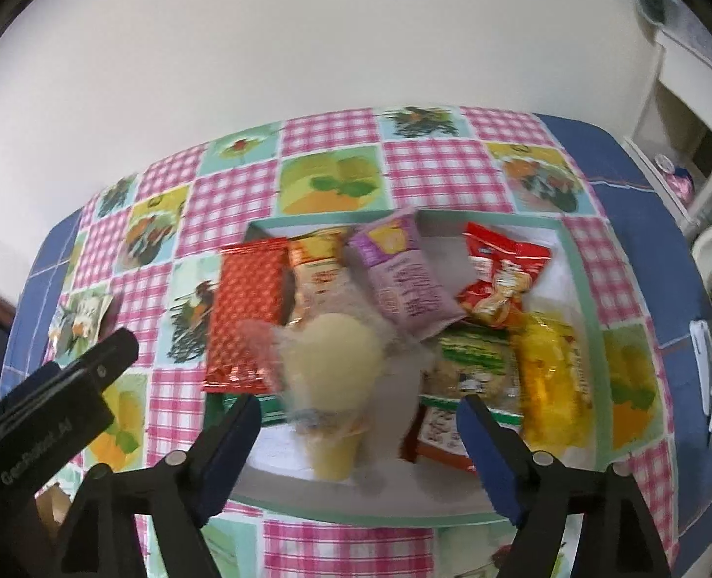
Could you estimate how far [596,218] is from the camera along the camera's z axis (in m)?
0.258

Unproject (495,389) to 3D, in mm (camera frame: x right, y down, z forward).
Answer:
(85, 59, 161)

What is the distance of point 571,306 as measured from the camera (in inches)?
8.25

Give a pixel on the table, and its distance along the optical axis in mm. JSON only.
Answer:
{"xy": [428, 176], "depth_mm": 299}

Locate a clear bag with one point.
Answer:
(330, 361)

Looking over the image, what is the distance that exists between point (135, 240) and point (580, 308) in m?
0.511

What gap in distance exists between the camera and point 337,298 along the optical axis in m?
0.190

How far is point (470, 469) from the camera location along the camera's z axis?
0.153 m

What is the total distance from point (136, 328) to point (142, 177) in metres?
0.276

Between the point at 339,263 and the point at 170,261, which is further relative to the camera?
the point at 170,261

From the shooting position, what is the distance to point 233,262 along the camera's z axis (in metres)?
0.228

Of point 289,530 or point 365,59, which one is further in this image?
point 365,59

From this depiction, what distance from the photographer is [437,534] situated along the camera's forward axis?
15.0 centimetres

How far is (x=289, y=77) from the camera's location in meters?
0.325

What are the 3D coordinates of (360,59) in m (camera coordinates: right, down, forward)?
(0.006, -0.302, 0.311)

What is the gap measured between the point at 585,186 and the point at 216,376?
0.441m

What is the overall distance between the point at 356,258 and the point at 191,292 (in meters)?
0.174

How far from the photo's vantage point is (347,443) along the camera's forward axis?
16.2cm

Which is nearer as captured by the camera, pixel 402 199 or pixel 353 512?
pixel 353 512
